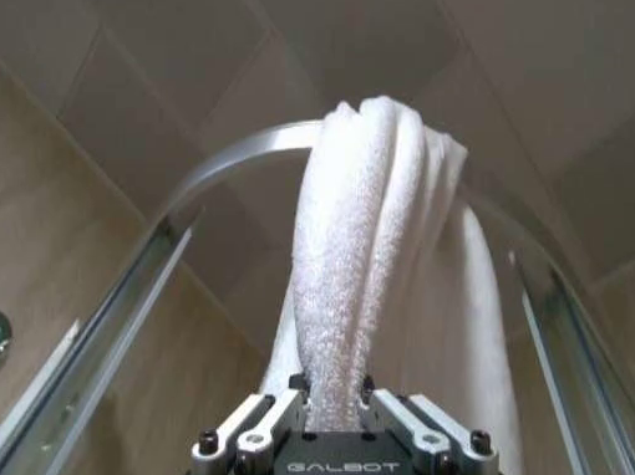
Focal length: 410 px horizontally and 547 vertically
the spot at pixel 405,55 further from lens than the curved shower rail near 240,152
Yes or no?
yes

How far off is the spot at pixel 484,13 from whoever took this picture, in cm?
83.8 centimetres

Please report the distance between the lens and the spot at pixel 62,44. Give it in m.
0.989 metres

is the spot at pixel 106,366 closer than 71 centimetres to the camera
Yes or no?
yes

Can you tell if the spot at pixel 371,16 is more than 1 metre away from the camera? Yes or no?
no

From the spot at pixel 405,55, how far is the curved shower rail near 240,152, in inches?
17.6 inches

